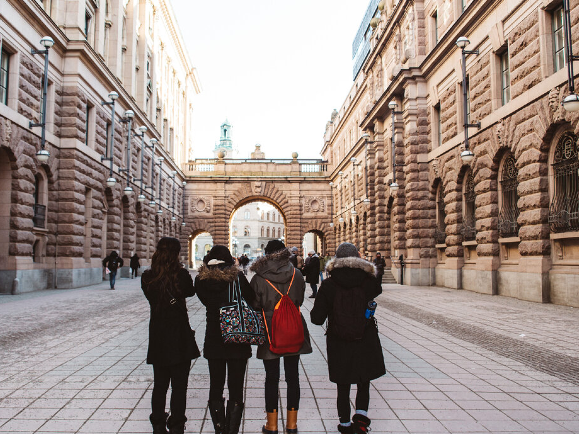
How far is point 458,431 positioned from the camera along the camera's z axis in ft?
14.9

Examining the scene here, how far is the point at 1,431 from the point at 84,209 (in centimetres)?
1770

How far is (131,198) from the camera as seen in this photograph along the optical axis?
28.3 m

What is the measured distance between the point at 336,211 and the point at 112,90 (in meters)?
26.6

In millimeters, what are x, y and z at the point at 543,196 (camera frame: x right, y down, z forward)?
(6535, -526, 13798)

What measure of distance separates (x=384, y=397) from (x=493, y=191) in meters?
12.8

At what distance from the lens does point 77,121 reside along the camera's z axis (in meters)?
19.9

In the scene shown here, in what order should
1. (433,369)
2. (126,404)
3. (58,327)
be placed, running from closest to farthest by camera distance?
(126,404) → (433,369) → (58,327)

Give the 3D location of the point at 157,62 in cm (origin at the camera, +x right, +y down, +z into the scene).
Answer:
(-955, -1123, 3725)

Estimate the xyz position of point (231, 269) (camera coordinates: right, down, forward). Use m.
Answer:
(-0.47, 0.43, 4.25)

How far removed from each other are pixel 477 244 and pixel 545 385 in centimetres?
1223

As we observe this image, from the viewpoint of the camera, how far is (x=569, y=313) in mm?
11492

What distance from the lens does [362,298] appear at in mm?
4289

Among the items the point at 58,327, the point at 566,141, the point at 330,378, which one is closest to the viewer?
the point at 330,378

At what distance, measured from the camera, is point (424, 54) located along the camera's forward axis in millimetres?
23432

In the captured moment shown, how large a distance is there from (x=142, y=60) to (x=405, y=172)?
18044 mm

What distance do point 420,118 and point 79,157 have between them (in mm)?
14607

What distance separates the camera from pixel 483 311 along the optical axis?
12.5 metres

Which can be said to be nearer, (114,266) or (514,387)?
(514,387)

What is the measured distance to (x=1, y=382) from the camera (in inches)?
229

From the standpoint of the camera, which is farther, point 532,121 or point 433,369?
point 532,121

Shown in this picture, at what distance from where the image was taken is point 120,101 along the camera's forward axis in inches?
1010

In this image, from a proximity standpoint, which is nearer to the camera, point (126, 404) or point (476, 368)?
point (126, 404)
